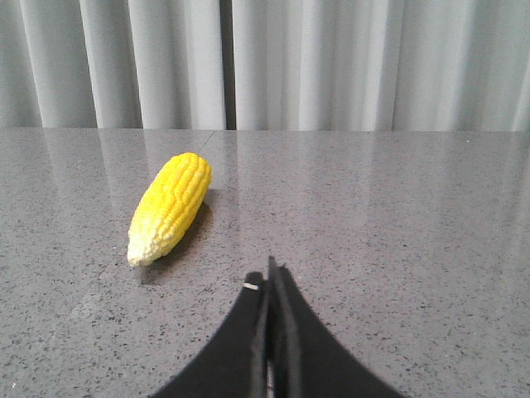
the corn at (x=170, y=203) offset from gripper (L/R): Left: 7.9cm.
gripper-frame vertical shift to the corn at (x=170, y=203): Down: 5.6cm.
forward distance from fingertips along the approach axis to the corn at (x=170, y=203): 20.7cm.
